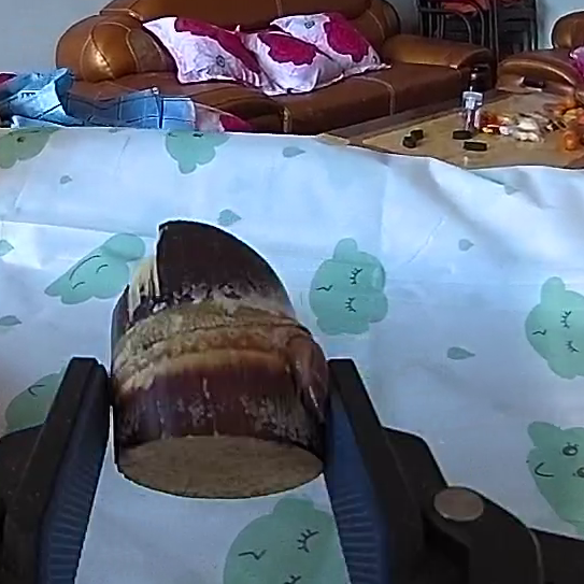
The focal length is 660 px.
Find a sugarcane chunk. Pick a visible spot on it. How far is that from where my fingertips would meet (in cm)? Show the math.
Where the fingertips would meet: at (212, 388), depth ≈ 12.9 cm
Sugarcane chunk: at (216, 381), depth ≈ 10.3 cm
Ahead = object depth - fingertip depth = 10.3 - 12.9 = -2.6 cm
Right of the fingertips ≈ 0.0 cm
Down from the fingertips ≈ -0.9 cm
Straight-line distance = sqrt(ahead^2 + right^2 + down^2) = sqrt((-2.6)^2 + 0.0^2 + (-0.9)^2) = 2.8 cm
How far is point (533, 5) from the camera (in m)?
3.682
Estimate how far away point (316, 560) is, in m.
0.192
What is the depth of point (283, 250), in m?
0.380
